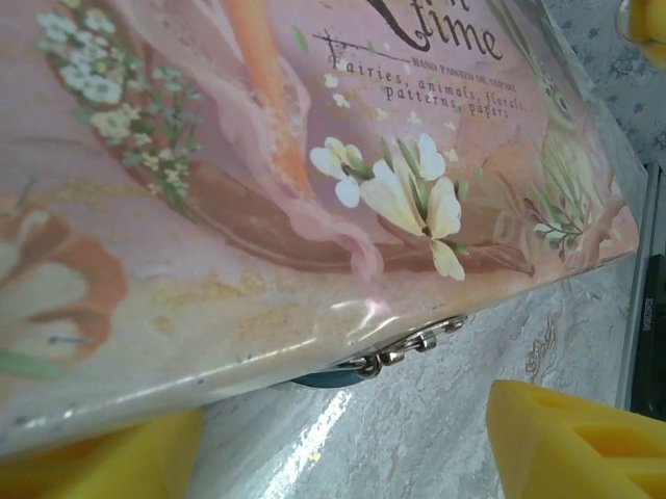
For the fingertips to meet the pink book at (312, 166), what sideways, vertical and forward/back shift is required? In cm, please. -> Travel 0.5 cm left, 5.6 cm up and 0.4 cm back.
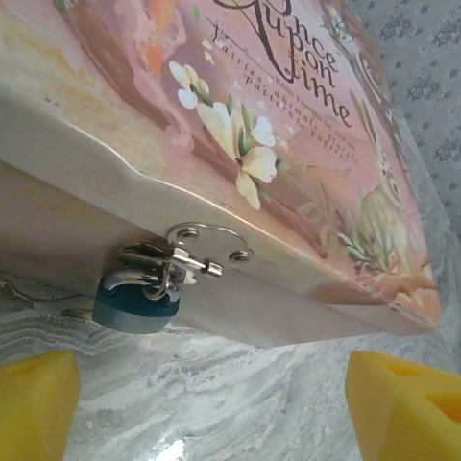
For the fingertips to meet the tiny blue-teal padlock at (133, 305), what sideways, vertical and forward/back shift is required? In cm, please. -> Travel 2.3 cm left, 0.4 cm up and 2.1 cm forward.
